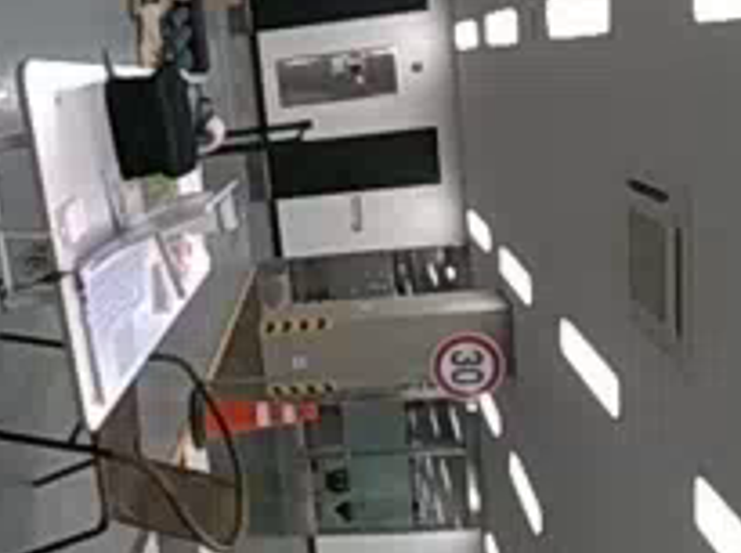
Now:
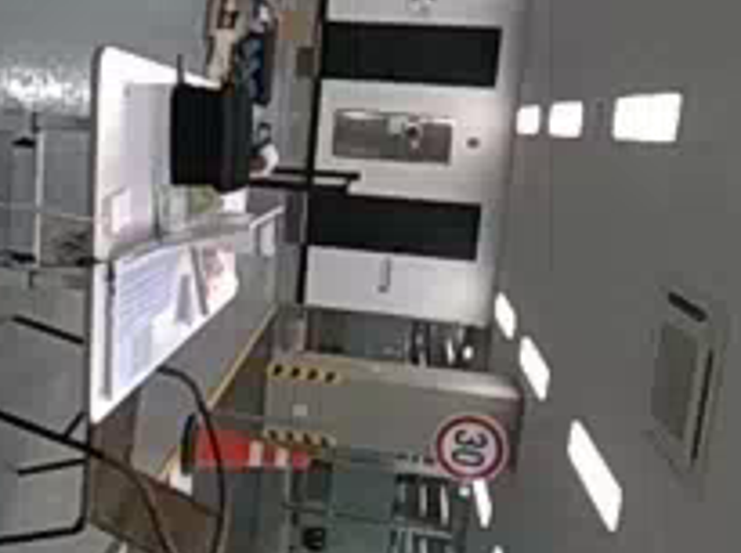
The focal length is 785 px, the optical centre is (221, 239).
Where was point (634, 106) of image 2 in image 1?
[564, 4]
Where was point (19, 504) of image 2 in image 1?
[40, 516]
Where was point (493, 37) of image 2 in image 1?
out of view
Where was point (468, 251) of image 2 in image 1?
[431, 174]
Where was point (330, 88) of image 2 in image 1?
[267, 40]
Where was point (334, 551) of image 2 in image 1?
[358, 488]
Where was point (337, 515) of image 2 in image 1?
[354, 454]
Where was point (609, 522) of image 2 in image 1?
[611, 410]
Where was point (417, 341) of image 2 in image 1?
[400, 271]
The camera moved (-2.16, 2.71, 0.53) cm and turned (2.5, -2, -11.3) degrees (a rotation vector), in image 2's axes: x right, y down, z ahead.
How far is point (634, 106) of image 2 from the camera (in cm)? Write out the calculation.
In image 1: (564, 4)
Lens distortion: small
Corrected for the turn = (564, 4) rotated by (-2.5, 2, 11.3) degrees = (630, 112)
Shift in y = 112 - 106 = 6 px, too small to triangulate
Estimated depth ≈ 530.3 cm
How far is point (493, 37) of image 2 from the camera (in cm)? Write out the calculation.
In image 1: out of view, so can't triangulate
Estimated depth ≈ 833.0 cm
